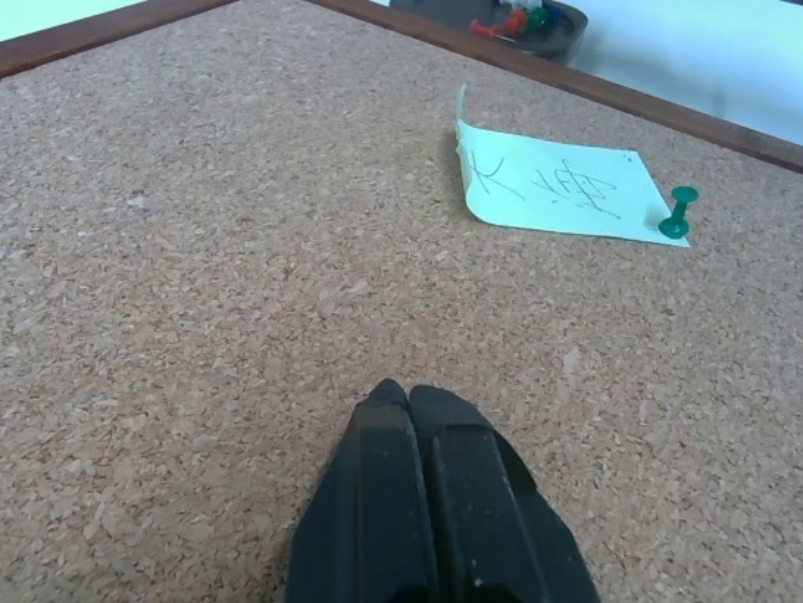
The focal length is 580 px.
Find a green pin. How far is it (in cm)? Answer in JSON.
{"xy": [681, 215], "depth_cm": 15.9}
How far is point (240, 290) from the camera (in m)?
0.124
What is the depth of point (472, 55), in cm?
23.2
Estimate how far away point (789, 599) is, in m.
0.092
